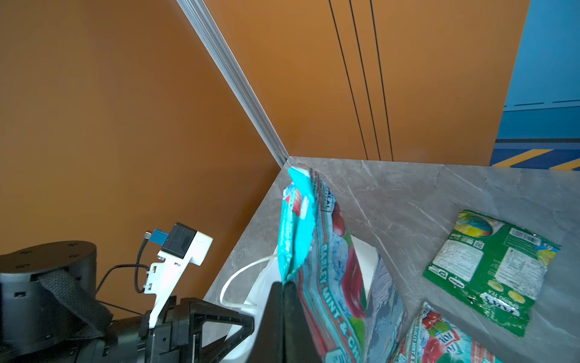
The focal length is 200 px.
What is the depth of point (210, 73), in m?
0.60
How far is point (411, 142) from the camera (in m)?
0.53
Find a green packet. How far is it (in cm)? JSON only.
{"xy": [488, 266], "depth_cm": 34.6}
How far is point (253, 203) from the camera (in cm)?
76.2
